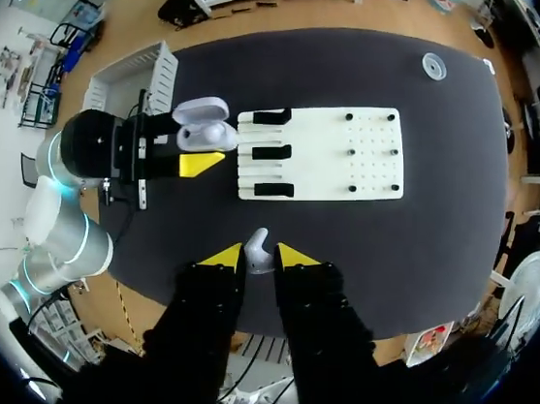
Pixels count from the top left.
To pick up the white board at pixel column 339, row 154, how wide is it across?
=> 15.8 cm.
Find the distance between the white board at pixel column 339, row 154 and the camera.
=> 32.7 cm.
